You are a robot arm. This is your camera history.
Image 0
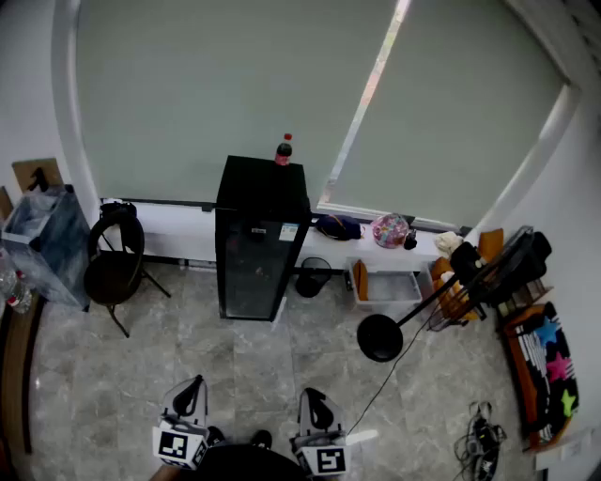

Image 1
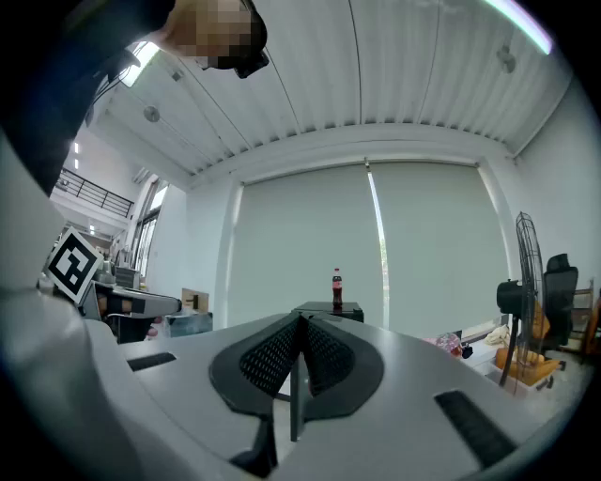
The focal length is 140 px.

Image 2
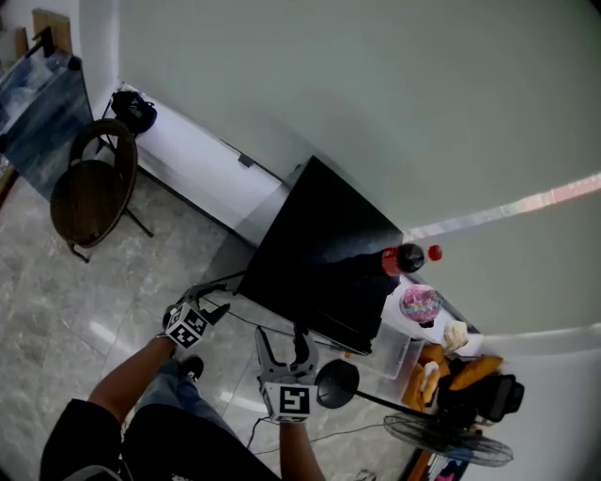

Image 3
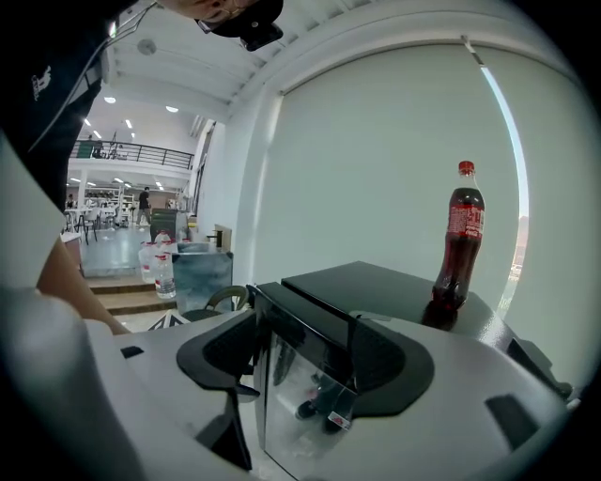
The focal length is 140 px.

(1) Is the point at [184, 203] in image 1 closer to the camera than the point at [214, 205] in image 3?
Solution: no
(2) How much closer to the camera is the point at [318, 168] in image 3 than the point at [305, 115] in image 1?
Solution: 0.41 m
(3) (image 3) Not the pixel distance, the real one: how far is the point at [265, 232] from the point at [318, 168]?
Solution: 0.68 m
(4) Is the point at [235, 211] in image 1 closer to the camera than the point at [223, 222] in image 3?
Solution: no
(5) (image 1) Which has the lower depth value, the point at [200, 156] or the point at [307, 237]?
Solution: the point at [307, 237]
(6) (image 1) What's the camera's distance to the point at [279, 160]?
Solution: 1.57 m
